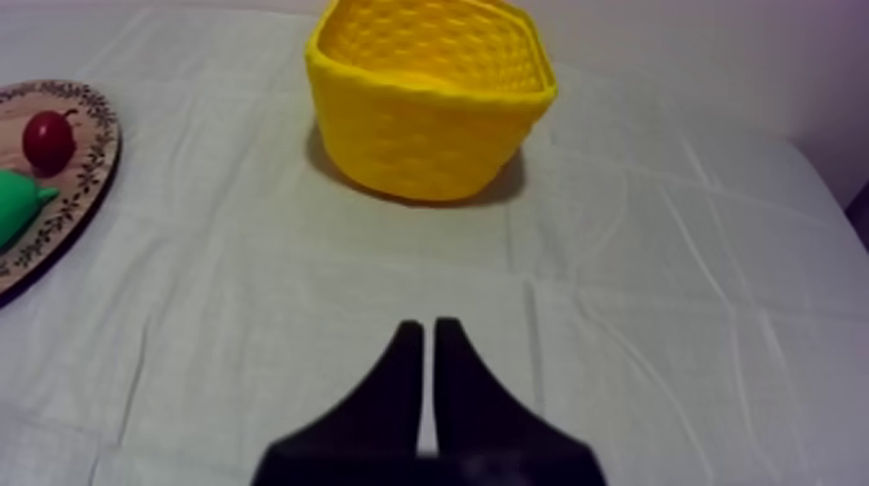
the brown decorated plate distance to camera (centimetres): 31
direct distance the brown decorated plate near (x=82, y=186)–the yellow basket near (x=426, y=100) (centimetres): 27
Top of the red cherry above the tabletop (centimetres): 5
